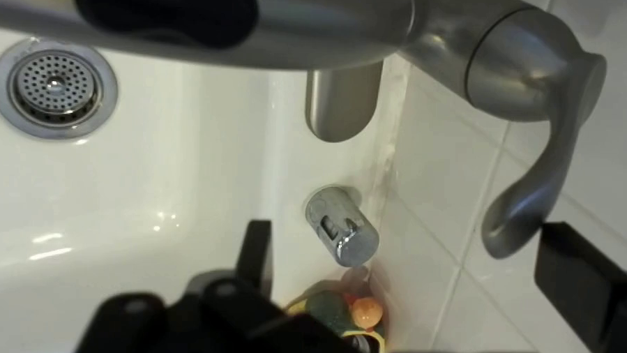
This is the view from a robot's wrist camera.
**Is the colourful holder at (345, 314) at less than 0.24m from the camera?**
No

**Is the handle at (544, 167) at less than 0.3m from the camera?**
Yes

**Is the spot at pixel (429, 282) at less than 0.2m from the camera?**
No

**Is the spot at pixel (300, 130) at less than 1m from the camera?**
Yes

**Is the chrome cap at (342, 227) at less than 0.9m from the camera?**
Yes

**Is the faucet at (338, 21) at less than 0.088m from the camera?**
No

